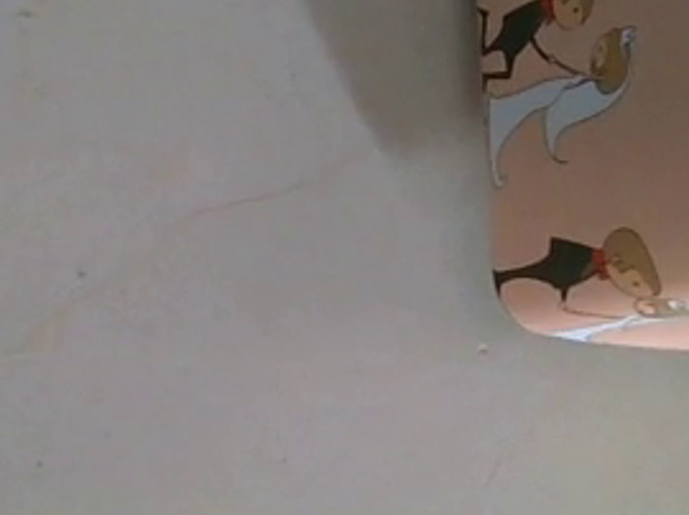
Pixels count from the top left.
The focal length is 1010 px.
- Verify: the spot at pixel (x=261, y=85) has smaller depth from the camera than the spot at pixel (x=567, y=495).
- Yes.
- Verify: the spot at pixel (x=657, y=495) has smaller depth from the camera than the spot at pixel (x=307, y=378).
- No.
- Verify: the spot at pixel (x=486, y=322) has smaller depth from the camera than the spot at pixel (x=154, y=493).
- No.
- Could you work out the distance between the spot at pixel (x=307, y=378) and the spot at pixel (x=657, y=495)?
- Around 0.098 m.
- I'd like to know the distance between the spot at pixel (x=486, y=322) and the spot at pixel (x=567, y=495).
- Just about 0.044 m.
